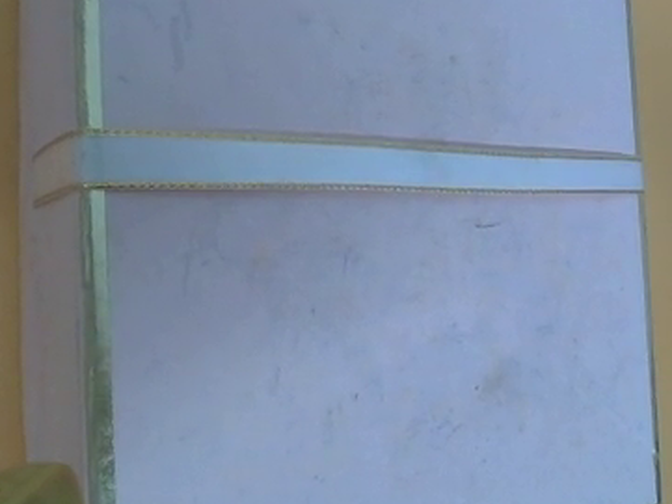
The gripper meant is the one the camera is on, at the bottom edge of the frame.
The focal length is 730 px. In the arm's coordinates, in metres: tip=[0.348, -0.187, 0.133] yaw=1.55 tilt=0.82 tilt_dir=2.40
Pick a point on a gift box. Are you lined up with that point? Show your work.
Gift box: at (339, 330)
Going straight down, the gripper lands at: (234, 436)
Error right in the image ≈ 0.022 m
Error up in the image ≈ 0.019 m
Image right, in the arm's axes = (cos(yaw), sin(yaw)) = (cos(1.55), sin(1.55)) = (0.021, 1.000)
Image up, in the arm's axes = (-sin(yaw), cos(yaw)) = (-1.000, 0.021)
Move = error right * image right + error up * image up = 0.022 * (0.021, 1.000) + 0.019 * (-1.000, 0.021) = (-0.019, 0.022) m
Target = tip + move = (0.348, -0.187) + (-0.019, 0.022) = (0.329, -0.165) m
Length of the move = sqrt((-0.019)^2 + 0.022^2) = 0.029 m
Lined up (within 0.02 m)? 0.029 >= 0.02, so no
